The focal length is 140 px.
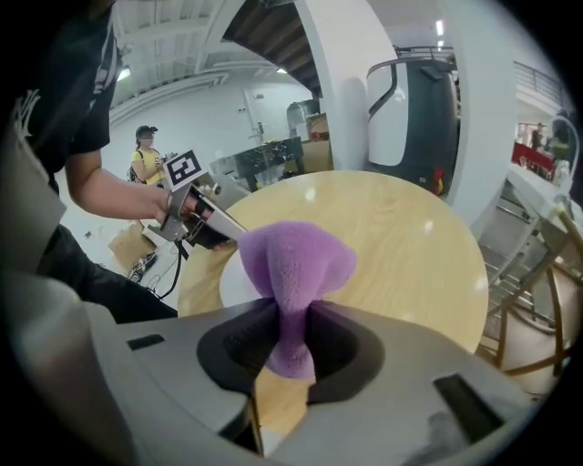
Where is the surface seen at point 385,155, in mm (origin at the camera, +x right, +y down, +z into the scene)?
(684, -562, 832)

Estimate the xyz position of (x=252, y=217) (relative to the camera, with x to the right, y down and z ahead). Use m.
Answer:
(-0.097, -0.035, 0.330)

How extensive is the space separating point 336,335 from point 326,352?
0.020 metres

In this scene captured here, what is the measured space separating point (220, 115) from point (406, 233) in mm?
3401

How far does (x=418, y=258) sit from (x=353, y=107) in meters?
1.254

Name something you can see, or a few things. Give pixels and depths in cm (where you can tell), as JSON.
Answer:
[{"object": "wooden chair", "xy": [558, 314]}, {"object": "cloth", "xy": [297, 264], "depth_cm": 9.5}, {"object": "plate", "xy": [235, 281]}]

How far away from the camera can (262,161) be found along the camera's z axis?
2.550ft

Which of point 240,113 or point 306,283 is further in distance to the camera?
point 240,113

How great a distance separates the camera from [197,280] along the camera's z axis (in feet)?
0.692

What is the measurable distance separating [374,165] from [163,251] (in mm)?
3166

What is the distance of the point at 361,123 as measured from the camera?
92.0 centimetres

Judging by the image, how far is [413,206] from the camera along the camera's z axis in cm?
23.2

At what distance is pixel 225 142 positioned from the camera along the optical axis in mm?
2374

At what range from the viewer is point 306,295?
9.4cm

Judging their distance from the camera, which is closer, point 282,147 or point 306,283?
point 306,283

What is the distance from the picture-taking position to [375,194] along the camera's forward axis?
0.957ft

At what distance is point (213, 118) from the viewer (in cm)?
204.7

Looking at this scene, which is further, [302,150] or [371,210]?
[302,150]
